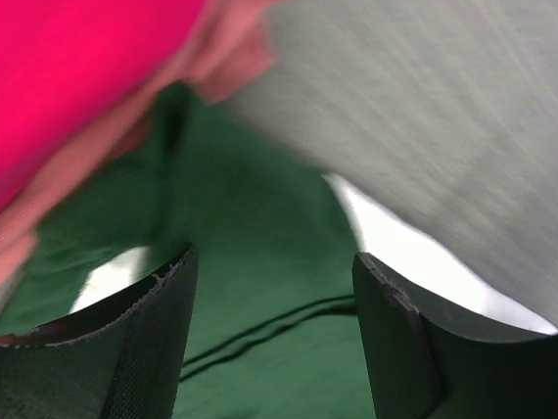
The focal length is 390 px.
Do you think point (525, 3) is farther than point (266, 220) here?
Yes

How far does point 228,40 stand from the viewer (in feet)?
0.372

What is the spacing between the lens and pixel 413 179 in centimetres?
19.0

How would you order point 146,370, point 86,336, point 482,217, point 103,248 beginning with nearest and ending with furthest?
1. point 86,336
2. point 146,370
3. point 103,248
4. point 482,217

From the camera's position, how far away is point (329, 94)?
157mm

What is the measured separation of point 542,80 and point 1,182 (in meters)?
0.234

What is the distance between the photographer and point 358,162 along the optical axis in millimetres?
175

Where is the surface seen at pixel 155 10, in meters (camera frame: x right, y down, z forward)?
(-0.027, -0.043, 0.084)

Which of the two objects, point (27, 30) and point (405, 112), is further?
point (405, 112)

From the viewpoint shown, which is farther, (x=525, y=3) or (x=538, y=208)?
(x=538, y=208)

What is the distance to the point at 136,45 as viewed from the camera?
0.278 feet

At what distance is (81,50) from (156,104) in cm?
2.6

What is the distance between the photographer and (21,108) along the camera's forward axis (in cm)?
8.0

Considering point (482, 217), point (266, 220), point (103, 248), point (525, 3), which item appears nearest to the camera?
point (103, 248)

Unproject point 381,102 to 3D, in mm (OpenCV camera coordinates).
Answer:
(45, -47, 167)

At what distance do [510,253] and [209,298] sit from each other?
0.640 ft

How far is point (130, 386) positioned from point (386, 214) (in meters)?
0.139

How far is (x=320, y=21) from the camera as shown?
144 mm

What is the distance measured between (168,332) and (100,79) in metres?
0.069

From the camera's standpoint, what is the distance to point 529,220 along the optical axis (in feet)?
0.778

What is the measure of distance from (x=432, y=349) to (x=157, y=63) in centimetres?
8.6

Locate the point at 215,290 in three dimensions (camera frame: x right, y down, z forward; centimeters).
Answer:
(-2.7, 3.5, 16.6)

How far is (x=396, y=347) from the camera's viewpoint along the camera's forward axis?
0.094 meters
